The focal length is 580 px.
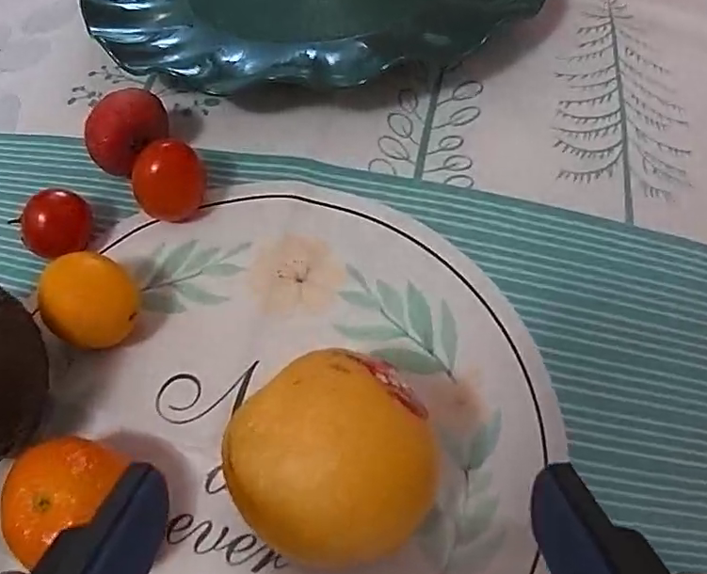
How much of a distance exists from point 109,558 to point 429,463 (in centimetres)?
7.4

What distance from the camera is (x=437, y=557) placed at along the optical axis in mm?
150

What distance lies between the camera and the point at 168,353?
7.21 inches

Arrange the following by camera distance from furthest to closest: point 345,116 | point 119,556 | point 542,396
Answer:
point 345,116 → point 542,396 → point 119,556

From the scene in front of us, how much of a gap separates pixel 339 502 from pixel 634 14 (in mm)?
273

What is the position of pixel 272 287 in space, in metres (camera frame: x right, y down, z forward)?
(-0.027, 0.000, 0.191)

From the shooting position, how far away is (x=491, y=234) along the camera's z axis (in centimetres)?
19.5

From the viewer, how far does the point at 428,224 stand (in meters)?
0.20

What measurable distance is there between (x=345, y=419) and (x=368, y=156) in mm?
120

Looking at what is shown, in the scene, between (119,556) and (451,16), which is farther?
(451,16)

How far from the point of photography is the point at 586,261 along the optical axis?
18.8cm

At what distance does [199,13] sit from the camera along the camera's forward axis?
25.5 cm

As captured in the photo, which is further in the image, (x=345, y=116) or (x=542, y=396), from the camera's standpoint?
(x=345, y=116)

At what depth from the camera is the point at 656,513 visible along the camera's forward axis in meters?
0.15

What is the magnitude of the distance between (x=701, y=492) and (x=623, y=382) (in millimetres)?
46

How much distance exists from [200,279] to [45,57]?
0.600ft

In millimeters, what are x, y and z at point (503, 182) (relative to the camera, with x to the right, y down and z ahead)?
(55, -39, 204)

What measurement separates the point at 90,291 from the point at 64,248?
0.04m

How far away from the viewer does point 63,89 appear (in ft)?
0.82

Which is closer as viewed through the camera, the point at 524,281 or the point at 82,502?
the point at 82,502

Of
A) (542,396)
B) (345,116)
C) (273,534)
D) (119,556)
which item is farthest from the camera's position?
(345,116)

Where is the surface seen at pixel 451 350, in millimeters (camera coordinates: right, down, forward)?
(31, 20, 178)

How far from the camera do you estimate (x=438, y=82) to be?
229 millimetres
